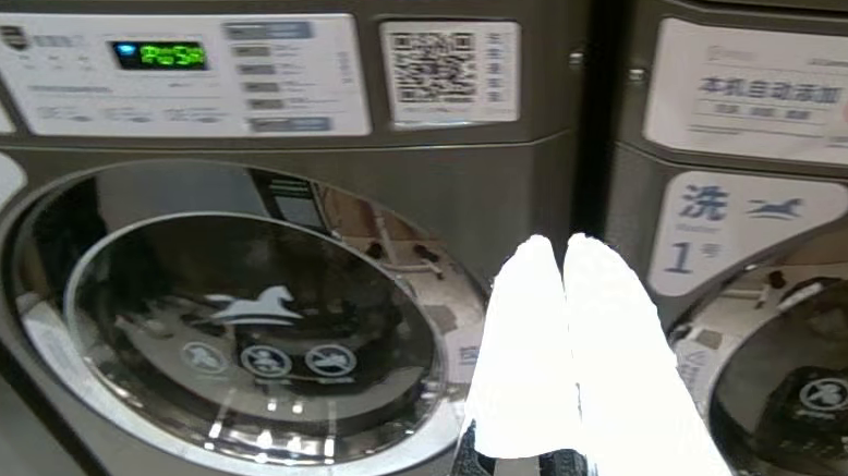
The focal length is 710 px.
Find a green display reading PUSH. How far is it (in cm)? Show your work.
Position in the image: (143, 56)
Endpoints: (113, 54), (206, 56)
Size in the image = √((206 - 113)² + (56 - 54)²) = 93 px
Physical size ≈ 7.1 cm
Distance from the camera = focal length × physical size / size in the image = 710 × 7.1 / 93 = 54.2 cm
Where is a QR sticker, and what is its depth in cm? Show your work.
Position in the image: (452, 58)
Endpoints: (388, 72), (516, 72)
Size in the image = 516 - 388 = 128 px
Physical size ≈ 10.0 cm
Distance from the camera = focal length × physical size / size in the image = 710 × 10.0 / 128 = 55.5 cm
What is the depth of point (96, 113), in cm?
57.8
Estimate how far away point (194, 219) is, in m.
0.69
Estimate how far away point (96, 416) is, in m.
0.92
